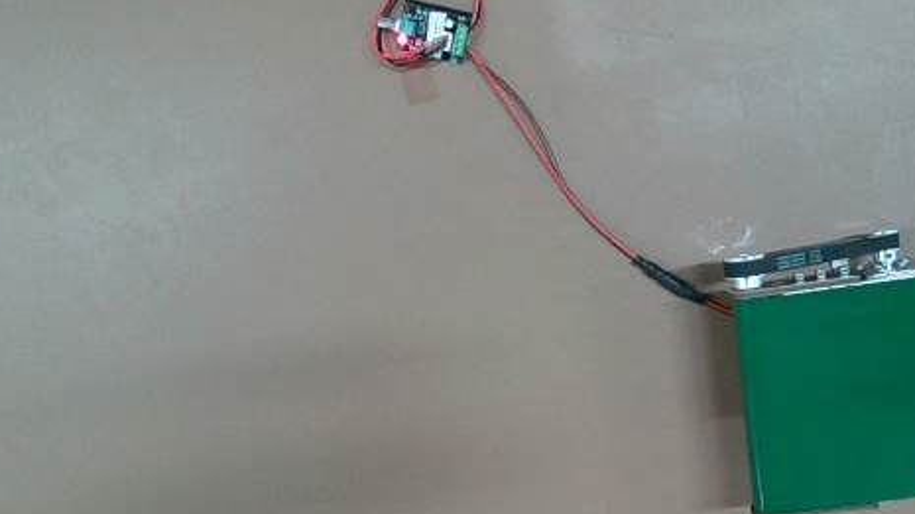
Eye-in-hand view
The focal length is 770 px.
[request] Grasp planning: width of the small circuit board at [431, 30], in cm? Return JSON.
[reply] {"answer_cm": 3.5}
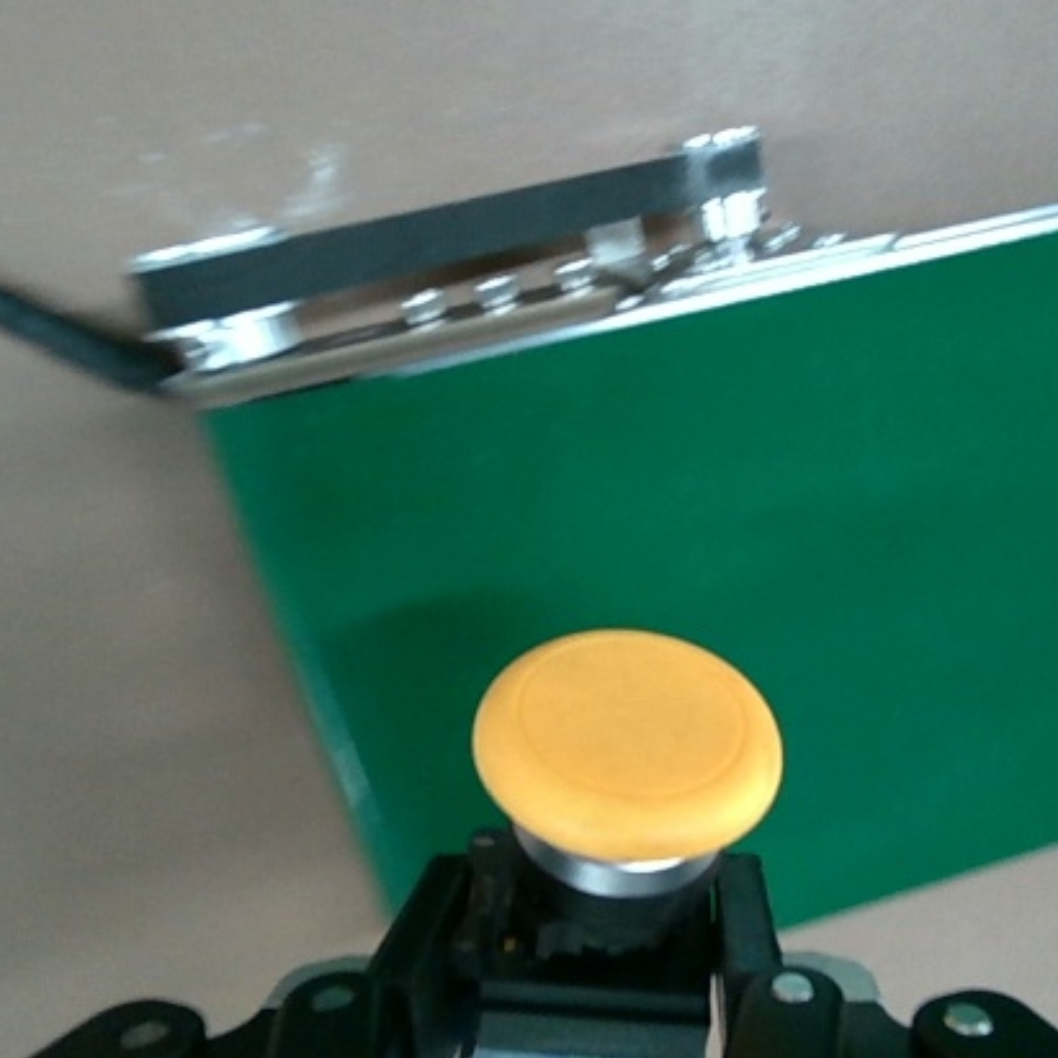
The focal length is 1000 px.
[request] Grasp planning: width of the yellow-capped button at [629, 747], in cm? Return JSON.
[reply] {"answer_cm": 3.8}
